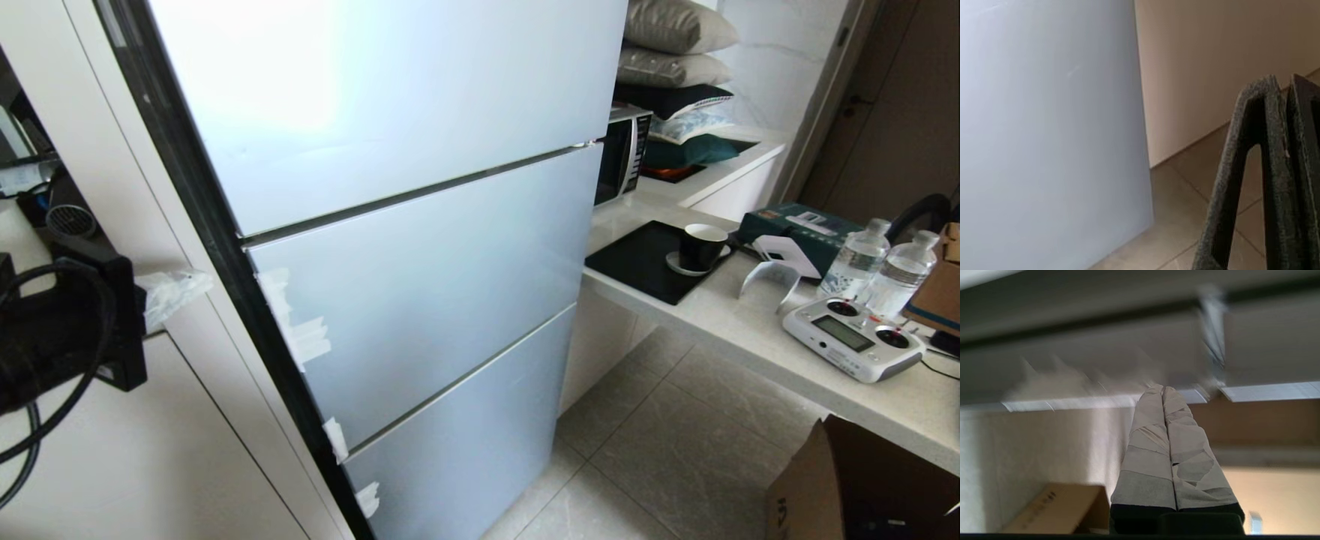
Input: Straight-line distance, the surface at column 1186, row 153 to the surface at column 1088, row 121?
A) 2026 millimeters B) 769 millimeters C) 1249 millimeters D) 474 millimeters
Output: D
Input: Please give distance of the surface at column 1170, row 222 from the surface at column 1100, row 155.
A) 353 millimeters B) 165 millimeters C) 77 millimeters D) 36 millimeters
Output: A
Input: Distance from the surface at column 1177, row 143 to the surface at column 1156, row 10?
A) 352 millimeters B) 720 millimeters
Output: A
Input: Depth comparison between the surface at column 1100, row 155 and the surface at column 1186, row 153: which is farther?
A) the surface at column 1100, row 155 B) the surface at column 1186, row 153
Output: B
